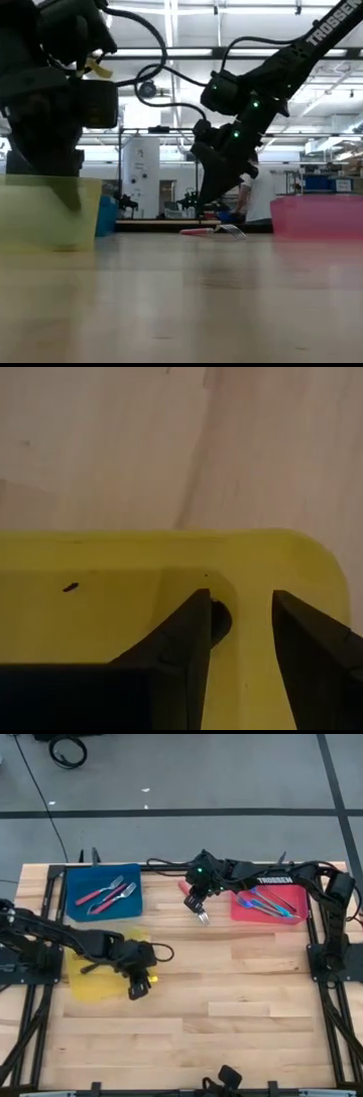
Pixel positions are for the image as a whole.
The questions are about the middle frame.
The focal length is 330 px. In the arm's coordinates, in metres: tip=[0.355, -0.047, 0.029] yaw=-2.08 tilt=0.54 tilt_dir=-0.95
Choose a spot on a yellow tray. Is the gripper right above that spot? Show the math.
Yellow tray: pixel (45, 585)
Where the gripper would land: (221, 605)
Gap right in the picture ≈ -0.072 m
Gap up in the picture ≈ 0.009 m
Picture right, in the arm's axes = (cos(yaw), sin(yaw)) = (cos(-2.08), sin(-2.08)) = (-0.487, -0.873)
Picture up, in the arm's axes = (-sin(yaw), cos(yaw)) = (0.873, -0.487)
Move = gap right × picture right + gap up × picture up = -0.072 × (-0.487, -0.873) + 0.009 × (0.873, -0.487) = (0.043, 0.058) m
Target = tip + move = (0.355, -0.047) + (0.043, 0.058) = (0.398, 0.011) m
Length of the move = √(0.043² + 0.058²) = 0.072 m
Lined up (within 0.02 m)? 0.072 ≥ 0.02, so no
